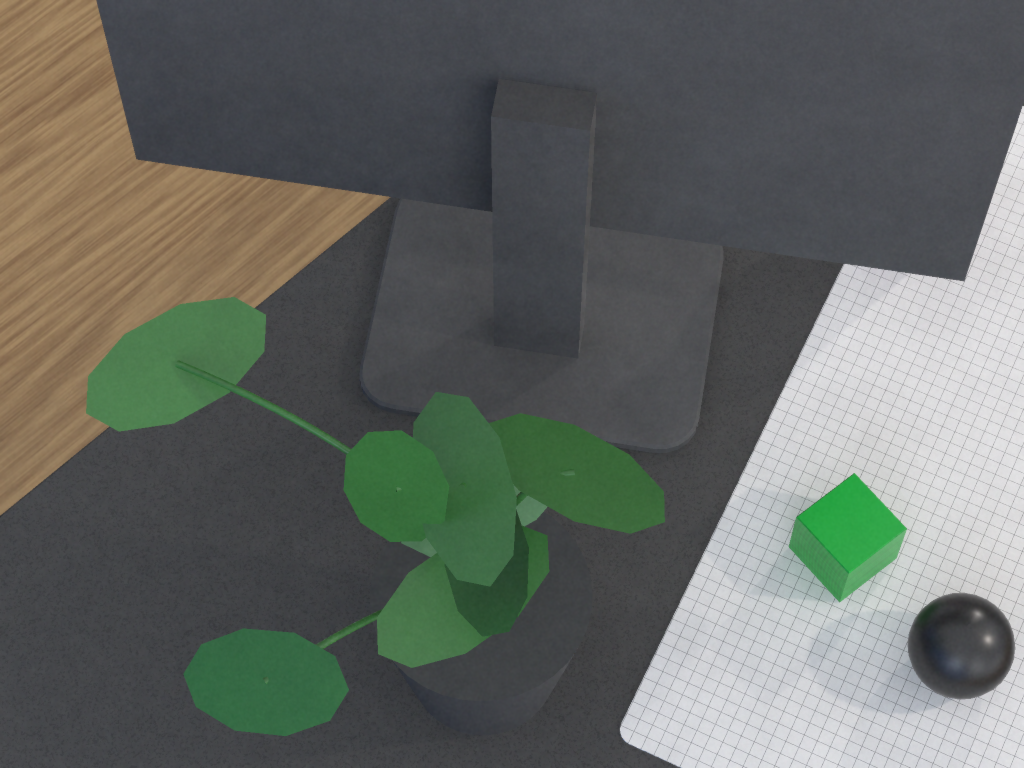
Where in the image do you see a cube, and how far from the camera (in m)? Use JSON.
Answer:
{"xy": [847, 537], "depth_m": 1.502}

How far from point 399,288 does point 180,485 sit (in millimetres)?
193

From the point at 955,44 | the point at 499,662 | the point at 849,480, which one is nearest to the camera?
the point at 955,44

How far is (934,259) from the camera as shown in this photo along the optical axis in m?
1.469

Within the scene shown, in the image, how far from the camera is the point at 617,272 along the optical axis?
1.630 m

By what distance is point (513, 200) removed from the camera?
4.723 ft

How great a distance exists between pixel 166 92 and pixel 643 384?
1.187ft

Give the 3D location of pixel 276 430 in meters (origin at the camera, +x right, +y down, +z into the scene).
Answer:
(-0.150, 0.030, 1.589)

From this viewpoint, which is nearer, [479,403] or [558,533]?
[558,533]

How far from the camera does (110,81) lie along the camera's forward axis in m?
2.488

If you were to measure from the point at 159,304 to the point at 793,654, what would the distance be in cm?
102.3

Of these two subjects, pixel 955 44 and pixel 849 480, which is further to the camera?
pixel 849 480

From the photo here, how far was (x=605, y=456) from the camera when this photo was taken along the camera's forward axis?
4.233ft

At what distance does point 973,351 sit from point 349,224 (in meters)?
0.931

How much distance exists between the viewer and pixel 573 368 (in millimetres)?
1598

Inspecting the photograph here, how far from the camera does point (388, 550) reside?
1.427 metres

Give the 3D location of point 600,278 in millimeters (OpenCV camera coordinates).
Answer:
(58, -69, 1628)

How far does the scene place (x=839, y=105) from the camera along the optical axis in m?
1.345

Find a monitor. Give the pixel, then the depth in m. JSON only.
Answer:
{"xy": [581, 148], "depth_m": 1.377}
